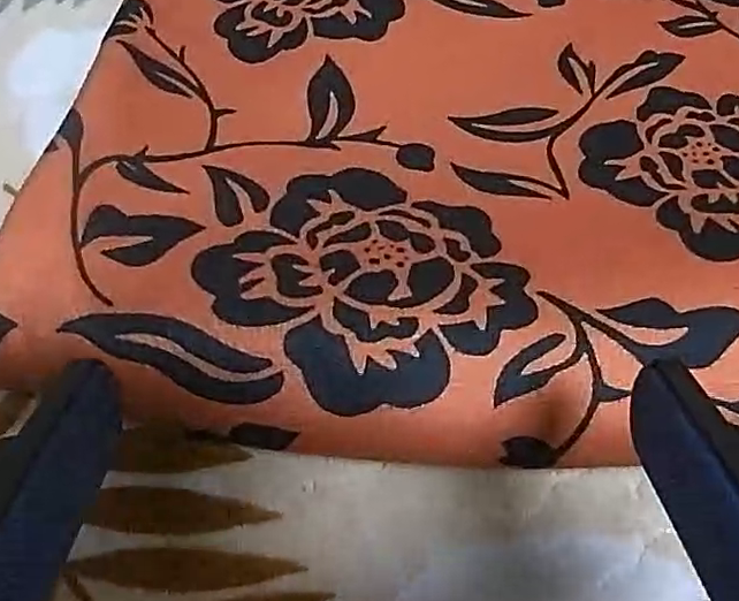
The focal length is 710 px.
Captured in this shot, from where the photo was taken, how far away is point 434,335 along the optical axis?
15.1 cm

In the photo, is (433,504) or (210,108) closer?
(433,504)

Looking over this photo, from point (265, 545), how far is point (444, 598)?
1.65 inches

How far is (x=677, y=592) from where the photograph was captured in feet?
0.470

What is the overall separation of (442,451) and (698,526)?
6.9 centimetres

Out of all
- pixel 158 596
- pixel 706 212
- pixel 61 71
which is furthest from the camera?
pixel 61 71

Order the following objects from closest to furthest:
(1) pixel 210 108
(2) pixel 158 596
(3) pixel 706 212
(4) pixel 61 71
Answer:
1. (2) pixel 158 596
2. (3) pixel 706 212
3. (1) pixel 210 108
4. (4) pixel 61 71

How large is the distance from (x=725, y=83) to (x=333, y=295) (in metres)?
0.146

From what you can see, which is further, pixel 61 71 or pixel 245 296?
pixel 61 71

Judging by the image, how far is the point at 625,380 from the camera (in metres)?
0.147

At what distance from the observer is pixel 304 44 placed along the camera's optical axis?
216 millimetres

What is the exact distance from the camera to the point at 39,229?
6.20 inches

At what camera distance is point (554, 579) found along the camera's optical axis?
14.8cm

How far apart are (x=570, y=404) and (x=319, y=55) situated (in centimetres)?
13.3

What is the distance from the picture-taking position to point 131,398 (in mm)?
152

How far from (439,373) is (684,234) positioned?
0.233 ft

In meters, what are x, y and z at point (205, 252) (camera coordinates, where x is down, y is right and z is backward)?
(-0.011, -0.039, -0.166)

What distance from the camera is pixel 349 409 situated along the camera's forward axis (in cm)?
15.0

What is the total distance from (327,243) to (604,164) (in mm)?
80

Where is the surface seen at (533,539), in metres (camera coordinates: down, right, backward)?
(0.056, 0.037, -0.154)

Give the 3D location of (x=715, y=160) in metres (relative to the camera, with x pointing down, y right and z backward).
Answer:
(-0.037, 0.099, -0.181)

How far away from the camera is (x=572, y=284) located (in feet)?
0.511

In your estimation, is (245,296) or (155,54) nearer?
(245,296)
